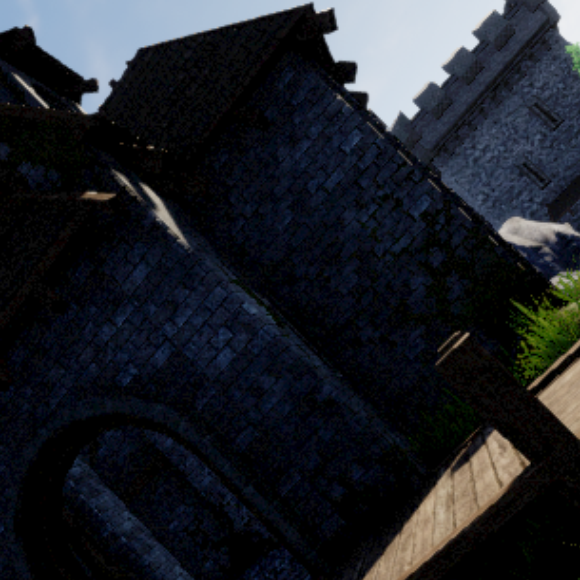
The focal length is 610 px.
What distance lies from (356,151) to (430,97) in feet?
109

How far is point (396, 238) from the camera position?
9931 millimetres

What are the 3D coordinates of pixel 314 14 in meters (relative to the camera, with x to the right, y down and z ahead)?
(0.35, -3.86, 9.86)

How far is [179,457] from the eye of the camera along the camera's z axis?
16125mm

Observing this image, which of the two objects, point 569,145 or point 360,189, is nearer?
point 360,189

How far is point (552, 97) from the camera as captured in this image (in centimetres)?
4045

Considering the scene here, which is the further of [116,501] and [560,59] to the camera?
[560,59]

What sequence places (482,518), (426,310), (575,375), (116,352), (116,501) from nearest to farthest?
(482,518)
(575,375)
(116,352)
(426,310)
(116,501)

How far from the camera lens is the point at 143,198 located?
309 inches

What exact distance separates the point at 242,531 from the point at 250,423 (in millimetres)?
9722

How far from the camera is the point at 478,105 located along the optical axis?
4109cm

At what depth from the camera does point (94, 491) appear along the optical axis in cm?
1130

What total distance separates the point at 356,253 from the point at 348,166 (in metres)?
1.36

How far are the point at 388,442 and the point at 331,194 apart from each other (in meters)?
4.61

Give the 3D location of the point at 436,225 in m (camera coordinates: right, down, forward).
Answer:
(2.25, -0.90, 9.79)

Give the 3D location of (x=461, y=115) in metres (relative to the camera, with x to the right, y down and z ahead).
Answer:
(10.68, -10.40, 41.19)

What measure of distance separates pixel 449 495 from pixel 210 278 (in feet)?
12.3

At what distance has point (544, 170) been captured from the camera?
4021cm

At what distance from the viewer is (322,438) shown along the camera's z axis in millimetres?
6932

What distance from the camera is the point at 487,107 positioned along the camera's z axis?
41.3 m

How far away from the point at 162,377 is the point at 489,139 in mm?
37858

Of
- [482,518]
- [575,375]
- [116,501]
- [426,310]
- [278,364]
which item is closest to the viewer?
[482,518]

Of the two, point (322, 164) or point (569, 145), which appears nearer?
point (322, 164)
